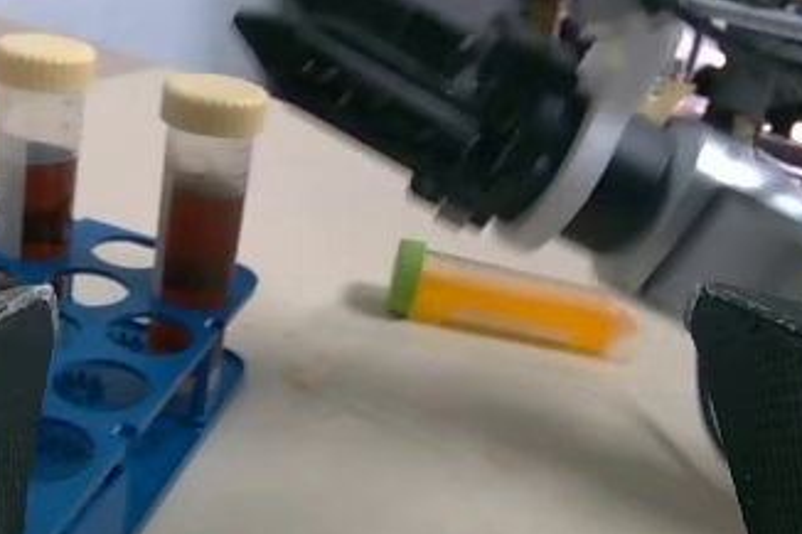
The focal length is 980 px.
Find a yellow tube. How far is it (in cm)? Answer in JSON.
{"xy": [510, 303], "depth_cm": 43.9}
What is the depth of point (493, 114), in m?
0.298
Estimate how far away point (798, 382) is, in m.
0.082
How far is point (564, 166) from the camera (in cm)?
29.4
